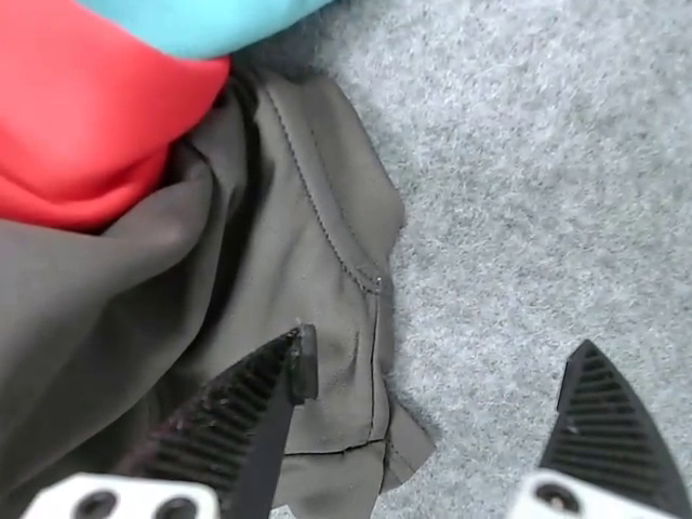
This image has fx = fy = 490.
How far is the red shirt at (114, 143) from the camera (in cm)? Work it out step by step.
Physical size ≈ 3.8 cm
Edges: (114, 25), (114, 217)
Size in pixels = 217 - 25 = 192 px
Distance = focal length × physical size / size in pixels = 490 × 3.8 / 192 = 9.7 cm
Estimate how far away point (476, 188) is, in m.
0.152
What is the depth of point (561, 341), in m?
0.167
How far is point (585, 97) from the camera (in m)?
0.144
